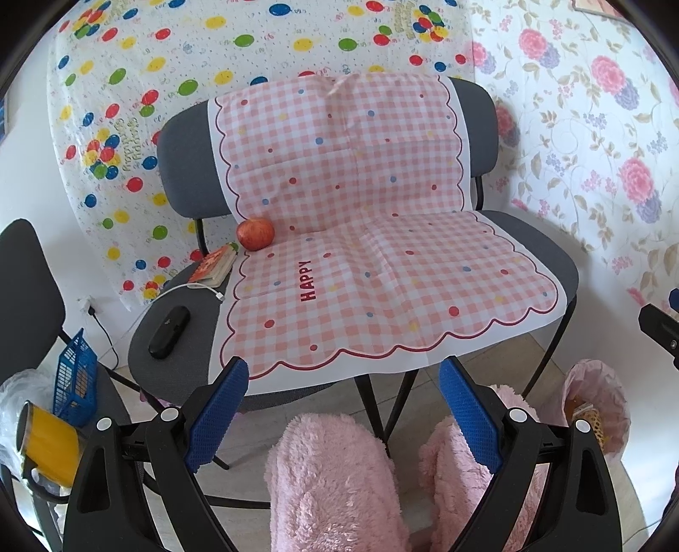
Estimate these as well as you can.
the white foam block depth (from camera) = not visible
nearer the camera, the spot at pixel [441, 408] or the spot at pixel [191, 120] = the spot at pixel [191, 120]
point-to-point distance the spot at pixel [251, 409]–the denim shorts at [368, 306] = denim shorts not visible
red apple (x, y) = [256, 232]
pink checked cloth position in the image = [382, 272]
